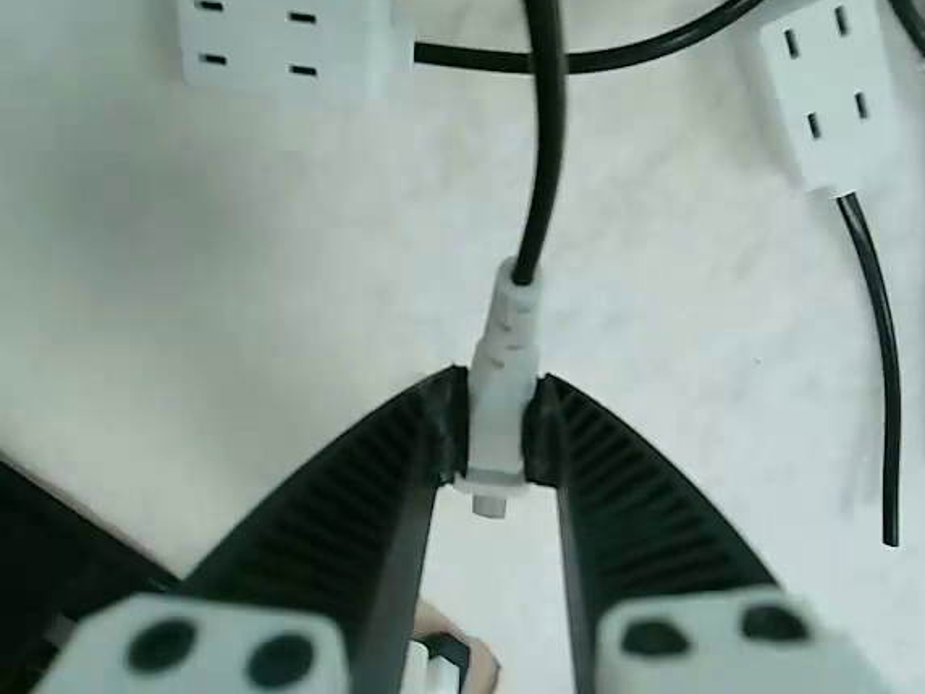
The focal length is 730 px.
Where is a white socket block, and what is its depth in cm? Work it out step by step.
Location: (283, 36)
Endpoints: (178, 20), (411, 57)
Span in the image = √((411 − 178)² + (57 − 20)²) = 236 px
Real span ≈ 5.9 cm
Distance from the camera = focal length × real span ÷ span in the image = 730 × 5.9 ÷ 236 = 18.2 cm
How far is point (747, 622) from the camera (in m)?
0.078
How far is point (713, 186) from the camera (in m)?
0.210
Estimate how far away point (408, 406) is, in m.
0.122
